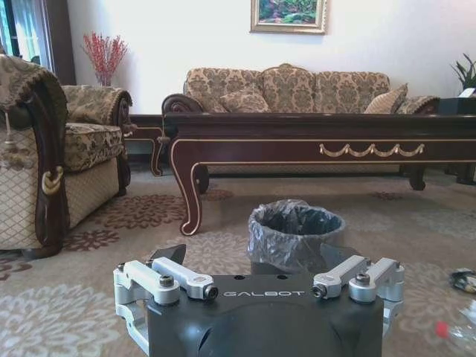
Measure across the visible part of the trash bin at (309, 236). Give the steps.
Actual size ≈ 19.9 cm
Opposite edges: (250, 235), (343, 238)
Apparent size = √((343 - 250)² + (238 - 235)²) = 93 px
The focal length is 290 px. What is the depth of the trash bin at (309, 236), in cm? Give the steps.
Depth = focal length × actual size / apparent size = 290 × 19.9 / 93 = 62.1 cm
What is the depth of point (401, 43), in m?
3.119
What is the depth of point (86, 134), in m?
1.208
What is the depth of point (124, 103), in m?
1.820
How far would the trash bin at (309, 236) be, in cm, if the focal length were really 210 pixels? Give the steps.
Depth = focal length × actual size / apparent size = 210 × 19.9 / 93 = 44.9 cm
